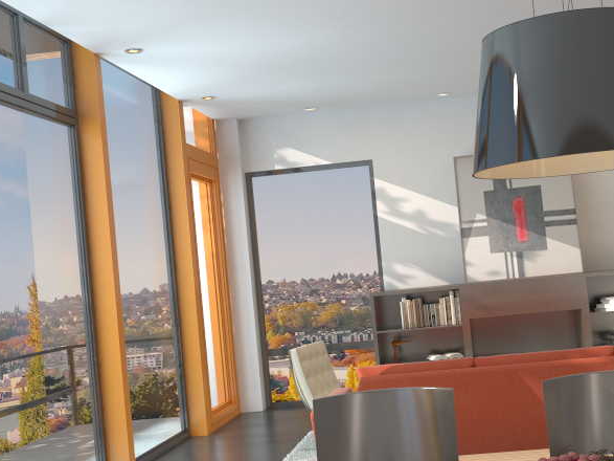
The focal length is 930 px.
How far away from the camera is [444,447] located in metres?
3.05

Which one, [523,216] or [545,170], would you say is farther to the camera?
[523,216]

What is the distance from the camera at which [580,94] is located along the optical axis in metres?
2.12

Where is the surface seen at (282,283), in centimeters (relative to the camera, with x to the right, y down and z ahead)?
(-26, 58, 1018)

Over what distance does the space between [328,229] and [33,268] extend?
4.49 metres

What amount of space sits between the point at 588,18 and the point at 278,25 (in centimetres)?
459

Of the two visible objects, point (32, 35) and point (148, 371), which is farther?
point (148, 371)

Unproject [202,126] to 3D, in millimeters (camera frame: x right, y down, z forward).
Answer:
(-1101, -1102, 10004)

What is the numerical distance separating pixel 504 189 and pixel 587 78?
7.54 m

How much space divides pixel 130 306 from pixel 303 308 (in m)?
2.84

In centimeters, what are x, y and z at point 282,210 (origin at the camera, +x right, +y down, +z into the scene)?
(-26, -22, 1021)

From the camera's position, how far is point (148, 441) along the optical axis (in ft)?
25.4

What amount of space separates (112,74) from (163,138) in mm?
1152

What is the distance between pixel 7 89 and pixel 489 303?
5041 mm

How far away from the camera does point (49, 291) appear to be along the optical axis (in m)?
6.27

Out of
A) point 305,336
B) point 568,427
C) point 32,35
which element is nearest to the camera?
point 568,427

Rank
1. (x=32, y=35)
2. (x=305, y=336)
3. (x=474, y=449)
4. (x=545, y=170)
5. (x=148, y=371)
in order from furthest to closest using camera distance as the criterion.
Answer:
(x=305, y=336), (x=148, y=371), (x=32, y=35), (x=474, y=449), (x=545, y=170)

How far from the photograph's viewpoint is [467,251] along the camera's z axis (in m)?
9.46

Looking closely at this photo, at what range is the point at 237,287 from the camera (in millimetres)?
10056

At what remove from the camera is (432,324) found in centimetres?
927

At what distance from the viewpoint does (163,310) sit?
333 inches

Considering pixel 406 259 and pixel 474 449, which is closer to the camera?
pixel 474 449

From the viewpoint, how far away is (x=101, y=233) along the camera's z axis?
6.89 m
